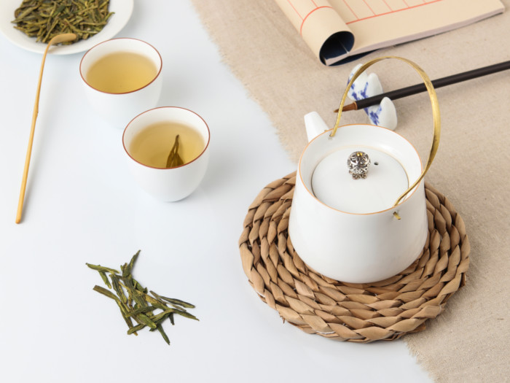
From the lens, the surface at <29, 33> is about 93.8 cm away.
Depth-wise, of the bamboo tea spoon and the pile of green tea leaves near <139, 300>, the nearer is the pile of green tea leaves.
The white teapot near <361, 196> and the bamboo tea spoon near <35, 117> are 37.2 cm apart.
